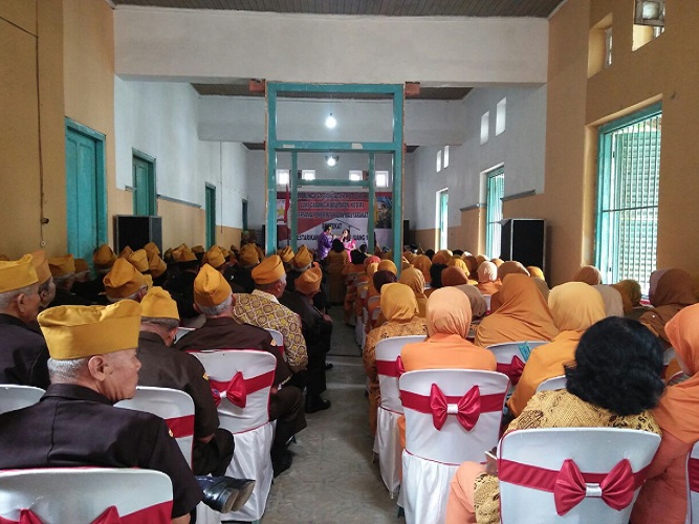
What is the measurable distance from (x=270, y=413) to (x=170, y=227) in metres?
6.43

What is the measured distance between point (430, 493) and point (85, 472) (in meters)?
1.53

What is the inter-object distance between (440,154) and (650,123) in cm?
874

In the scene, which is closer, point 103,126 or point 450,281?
point 450,281

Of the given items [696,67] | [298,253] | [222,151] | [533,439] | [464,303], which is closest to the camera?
[533,439]

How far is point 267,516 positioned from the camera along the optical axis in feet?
8.50

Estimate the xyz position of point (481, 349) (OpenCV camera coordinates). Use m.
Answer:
(0.56, 0.37, 2.27)

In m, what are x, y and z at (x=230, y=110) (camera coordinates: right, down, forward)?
(-2.36, -3.00, 10.60)

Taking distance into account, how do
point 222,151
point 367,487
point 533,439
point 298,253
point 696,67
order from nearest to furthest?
point 533,439
point 367,487
point 696,67
point 298,253
point 222,151

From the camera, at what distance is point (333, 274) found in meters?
9.05

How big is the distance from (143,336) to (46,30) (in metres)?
3.98

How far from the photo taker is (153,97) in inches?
311

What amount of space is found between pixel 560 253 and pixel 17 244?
5708 mm

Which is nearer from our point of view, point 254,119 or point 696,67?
point 696,67

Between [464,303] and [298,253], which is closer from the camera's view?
[464,303]

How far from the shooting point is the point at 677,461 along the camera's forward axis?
5.16 feet

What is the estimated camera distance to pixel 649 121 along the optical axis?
16.8 ft

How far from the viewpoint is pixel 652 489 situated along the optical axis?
166 cm

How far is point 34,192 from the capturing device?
4584 millimetres

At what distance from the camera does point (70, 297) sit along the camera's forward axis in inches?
149

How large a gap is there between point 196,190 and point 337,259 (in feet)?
11.6

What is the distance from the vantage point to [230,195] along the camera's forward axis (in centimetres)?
1394

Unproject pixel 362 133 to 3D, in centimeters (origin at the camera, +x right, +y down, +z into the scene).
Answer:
(24, -245, 1025)
